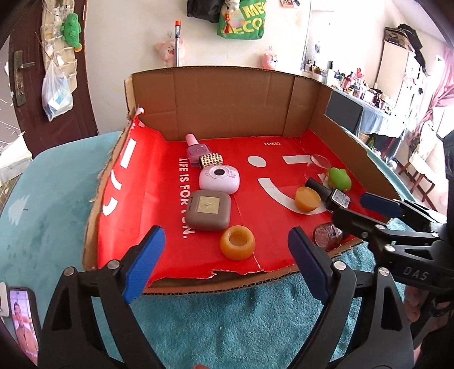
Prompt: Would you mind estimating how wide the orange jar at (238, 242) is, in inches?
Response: about 1.4 inches

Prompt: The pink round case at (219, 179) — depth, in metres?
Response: about 0.212 metres

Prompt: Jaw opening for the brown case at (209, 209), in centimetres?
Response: about 4.8 centimetres

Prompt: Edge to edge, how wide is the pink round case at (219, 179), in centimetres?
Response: about 5.1 centimetres

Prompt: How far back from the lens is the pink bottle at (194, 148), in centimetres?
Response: about 26.9 centimetres

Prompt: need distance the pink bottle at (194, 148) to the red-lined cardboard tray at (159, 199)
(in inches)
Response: about 4.0 inches

